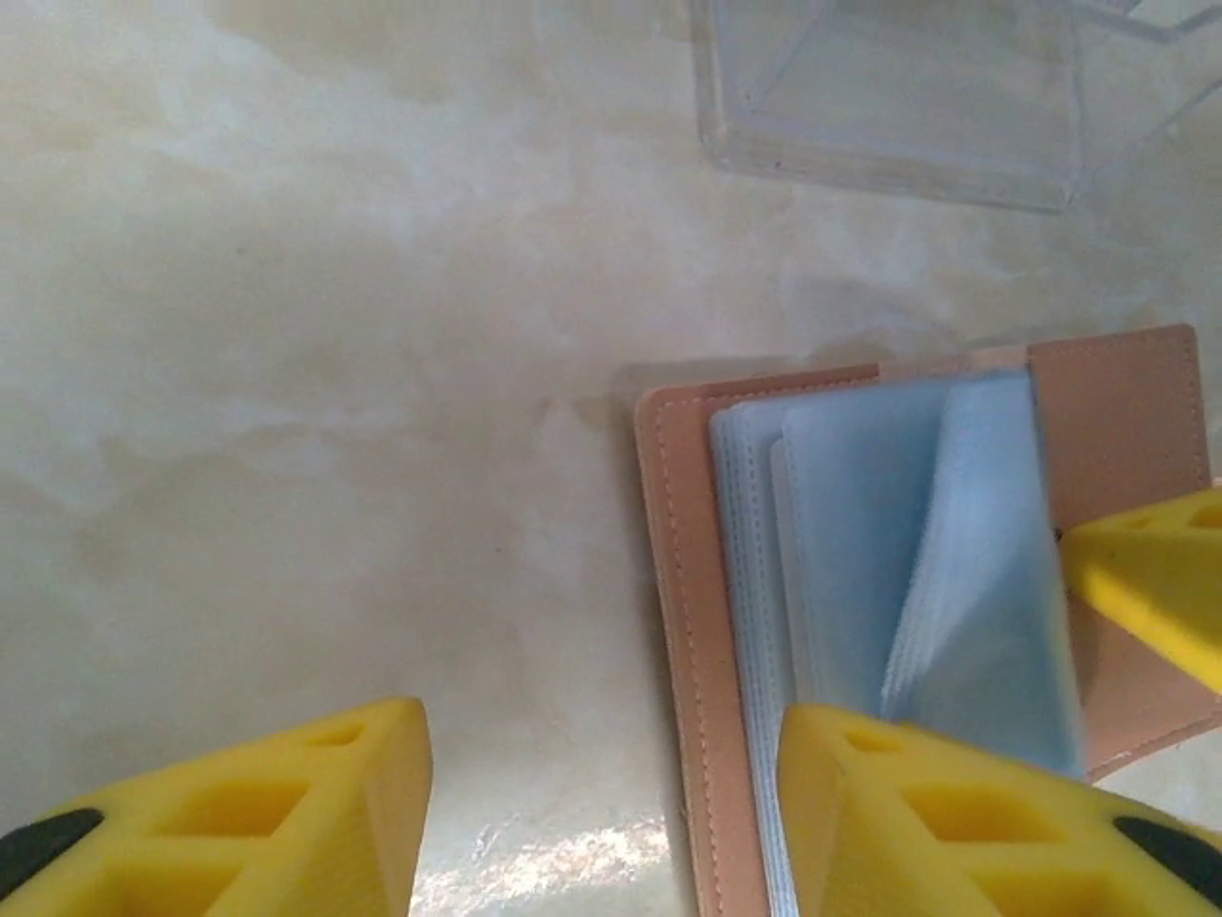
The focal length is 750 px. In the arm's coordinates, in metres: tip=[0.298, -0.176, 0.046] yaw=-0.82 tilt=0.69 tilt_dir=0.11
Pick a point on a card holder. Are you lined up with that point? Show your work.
Card holder: at (860, 554)
Going straight down, the gripper lands at: (515, 686)
Gap right in the image: about 0.059 m
Gap up in the image: about 0.021 m
Image right, in the arm's axes = (cos(yaw), sin(yaw)) = (cos(-0.82), sin(-0.82)) = (0.682, -0.731)
Image up, in the arm's axes = (-sin(yaw), cos(yaw)) = (0.731, 0.682)
Move = gap right * image right + gap up * image up = 0.059 * (0.682, -0.731) + 0.021 * (0.731, 0.682) = (0.056, -0.029) m
Goal = tip + move = (0.298, -0.176) + (0.056, -0.029) = (0.354, -0.205) m
Distance to move = sqrt(0.056^2 + (-0.029)^2) = 0.063 m
Lined up (within 0.02 m)? 0.063 >= 0.02, so no
